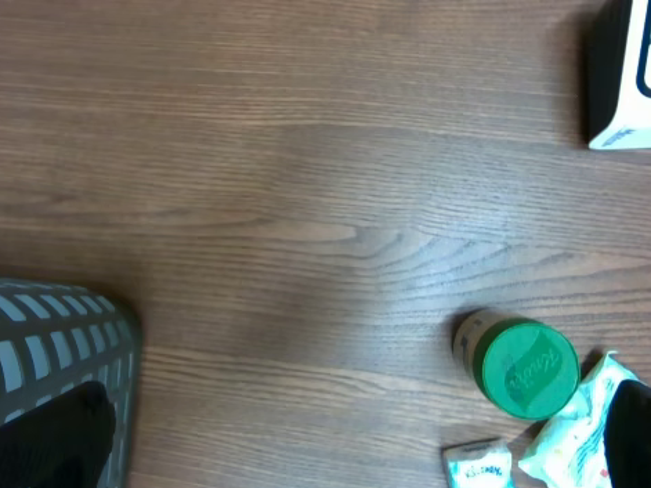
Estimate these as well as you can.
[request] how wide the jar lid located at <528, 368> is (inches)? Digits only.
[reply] 2.5
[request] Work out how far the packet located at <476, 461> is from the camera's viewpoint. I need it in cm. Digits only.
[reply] 35.3
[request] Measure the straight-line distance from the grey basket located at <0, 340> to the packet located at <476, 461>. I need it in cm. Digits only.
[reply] 32.9
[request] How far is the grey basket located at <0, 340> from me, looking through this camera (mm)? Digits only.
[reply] 201
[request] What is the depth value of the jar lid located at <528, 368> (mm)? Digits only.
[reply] 296
